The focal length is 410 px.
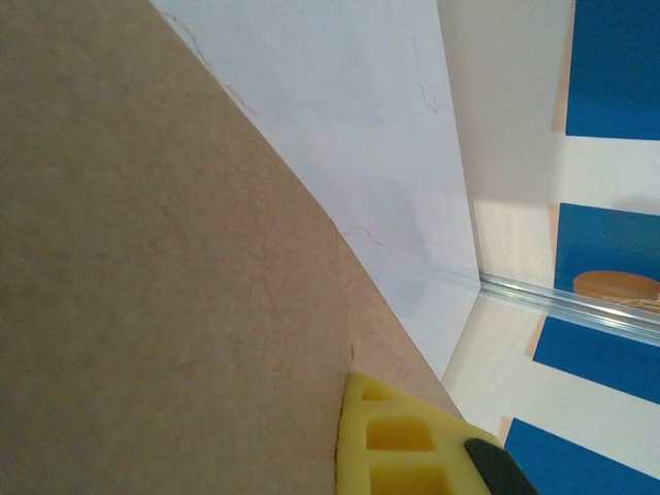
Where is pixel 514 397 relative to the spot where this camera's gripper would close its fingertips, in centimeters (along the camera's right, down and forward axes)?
(32.7, 23.5, 62.7)

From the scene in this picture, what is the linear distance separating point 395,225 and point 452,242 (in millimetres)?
206

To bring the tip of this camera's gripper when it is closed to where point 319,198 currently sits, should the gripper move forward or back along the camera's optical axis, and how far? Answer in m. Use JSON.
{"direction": "forward", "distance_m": 0.241}

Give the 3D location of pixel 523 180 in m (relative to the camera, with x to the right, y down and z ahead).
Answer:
(0.280, -0.096, 0.586)

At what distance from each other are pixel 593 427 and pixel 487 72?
0.585 m

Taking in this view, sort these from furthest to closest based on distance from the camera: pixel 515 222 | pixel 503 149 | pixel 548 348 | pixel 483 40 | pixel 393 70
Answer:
1. pixel 548 348
2. pixel 515 222
3. pixel 503 149
4. pixel 483 40
5. pixel 393 70

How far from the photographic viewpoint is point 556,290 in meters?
0.765

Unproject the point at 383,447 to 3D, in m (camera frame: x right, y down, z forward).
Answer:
(0.009, 0.036, 0.072)

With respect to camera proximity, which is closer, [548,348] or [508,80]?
[508,80]

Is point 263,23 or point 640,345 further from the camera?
point 640,345

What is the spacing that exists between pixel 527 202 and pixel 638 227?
145 millimetres

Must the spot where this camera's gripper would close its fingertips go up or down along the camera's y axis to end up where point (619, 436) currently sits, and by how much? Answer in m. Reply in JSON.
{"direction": "down", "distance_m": 0.267}

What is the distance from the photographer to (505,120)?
51.6 cm

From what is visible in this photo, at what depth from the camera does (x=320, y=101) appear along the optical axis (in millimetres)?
309

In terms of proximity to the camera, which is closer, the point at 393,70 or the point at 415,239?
the point at 393,70

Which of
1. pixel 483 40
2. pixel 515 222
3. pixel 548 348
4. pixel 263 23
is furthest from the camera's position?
pixel 548 348

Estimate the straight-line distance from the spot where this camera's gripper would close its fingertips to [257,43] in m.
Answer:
0.230

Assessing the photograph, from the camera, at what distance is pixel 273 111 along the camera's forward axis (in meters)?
0.274

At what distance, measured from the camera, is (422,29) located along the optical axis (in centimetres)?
41.0

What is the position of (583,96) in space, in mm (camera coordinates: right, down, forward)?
(280, -167, 444)

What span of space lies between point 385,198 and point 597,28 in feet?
0.847

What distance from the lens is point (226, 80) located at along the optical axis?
23.8 cm

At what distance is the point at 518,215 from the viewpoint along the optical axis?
649 mm

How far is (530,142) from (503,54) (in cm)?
13.0

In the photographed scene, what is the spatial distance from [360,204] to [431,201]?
0.172 m

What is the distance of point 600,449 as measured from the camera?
637 mm

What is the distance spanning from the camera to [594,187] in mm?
534
